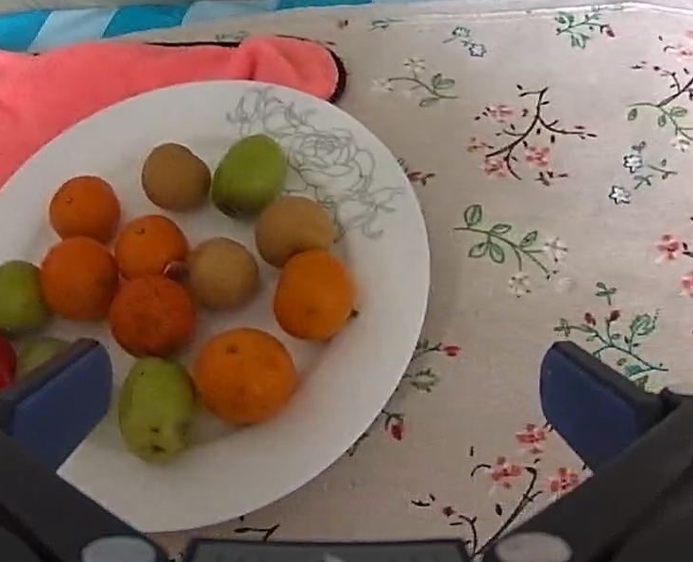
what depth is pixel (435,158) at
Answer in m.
0.303
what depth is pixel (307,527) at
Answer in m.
0.229
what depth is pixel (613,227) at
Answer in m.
0.273
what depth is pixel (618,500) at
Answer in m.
0.067
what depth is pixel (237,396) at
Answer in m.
0.229
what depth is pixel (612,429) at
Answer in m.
0.102
